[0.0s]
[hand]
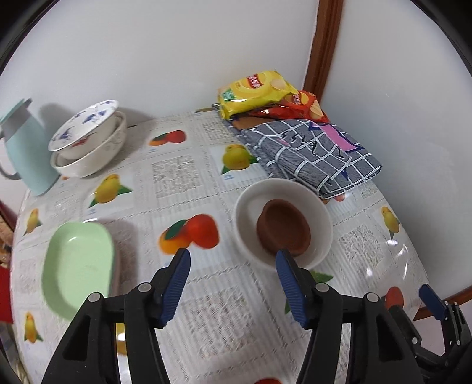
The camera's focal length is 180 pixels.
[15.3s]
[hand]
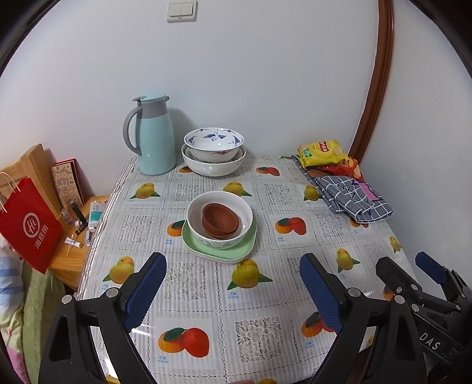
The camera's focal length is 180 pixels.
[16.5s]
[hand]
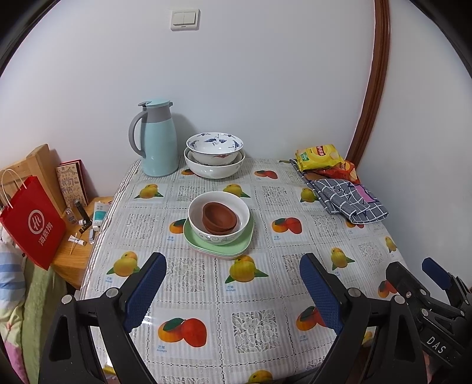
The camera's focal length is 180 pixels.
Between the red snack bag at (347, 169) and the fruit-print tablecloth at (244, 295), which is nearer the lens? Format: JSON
{"estimate": "fruit-print tablecloth"}
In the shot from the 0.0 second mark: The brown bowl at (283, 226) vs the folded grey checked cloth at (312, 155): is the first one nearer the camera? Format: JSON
{"estimate": true}
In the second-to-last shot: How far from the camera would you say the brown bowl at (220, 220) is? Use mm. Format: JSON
{"estimate_mm": 345}
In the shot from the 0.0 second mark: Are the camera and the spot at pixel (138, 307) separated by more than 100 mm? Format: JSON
{"estimate": false}
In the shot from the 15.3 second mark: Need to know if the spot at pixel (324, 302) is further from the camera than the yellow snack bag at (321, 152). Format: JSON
{"estimate": false}
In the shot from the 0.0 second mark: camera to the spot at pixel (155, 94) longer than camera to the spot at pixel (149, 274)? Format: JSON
{"estimate": true}
